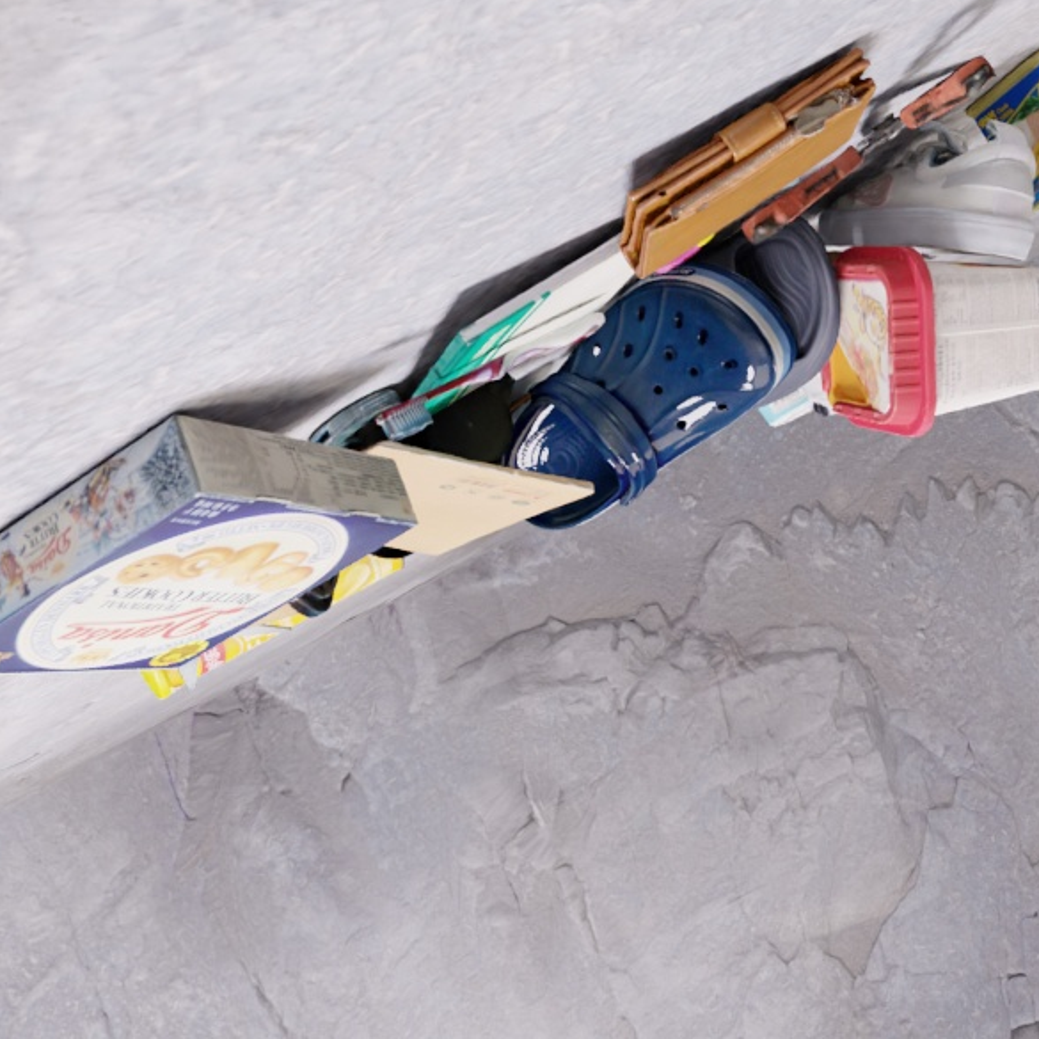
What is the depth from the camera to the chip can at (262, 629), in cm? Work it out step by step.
Edges: (148, 688), (406, 555)
Physical size across the view ≈ 22.3 cm
Apparent size = sqrt((406 - 148)^2 + (688 - 555)^2) = 290 px
Focal length ≈ 1630 px
Depth = focal length * physical size / apparent size = 1630 * 22.3 / 290 = 125.3 cm
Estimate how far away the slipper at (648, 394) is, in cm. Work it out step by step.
Edges: (528, 523), (785, 324)
Physical size across the view ≈ 20.2 cm
Apparent size = sqrt((785 - 528)^2 + (523 - 324)^2) = 325 px
Depth = focal length * physical size / apparent size = 1630 * 20.2 / 325 = 101.3 cm
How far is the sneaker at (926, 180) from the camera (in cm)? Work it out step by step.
Edges: (819, 216), (1035, 234)
Physical size across the view ≈ 14.6 cm
Apparent size = sqrt((1035 - 819)^2 + (234 - 216)^2) = 217 px
Depth = focal length * physical size / apparent size = 1630 * 14.6 / 217 = 109.7 cm
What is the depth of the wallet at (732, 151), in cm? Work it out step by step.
Edges: (621, 251), (868, 78)
Physical size across the view ≈ 14.6 cm
Apparent size = sqrt((868 - 621)^2 + (251 - 78)^2) = 302 px
Depth = focal length * physical size / apparent size = 1630 * 14.6 / 302 = 78.8 cm
